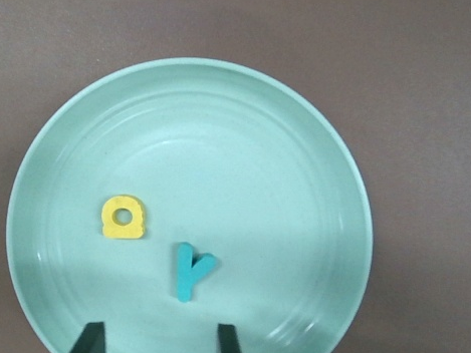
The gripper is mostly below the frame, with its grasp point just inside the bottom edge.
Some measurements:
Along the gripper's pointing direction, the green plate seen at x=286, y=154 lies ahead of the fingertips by 6 cm.
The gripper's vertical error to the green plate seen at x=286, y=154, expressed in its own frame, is 8 cm up.
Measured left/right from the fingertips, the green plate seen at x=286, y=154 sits 7 cm to the right.
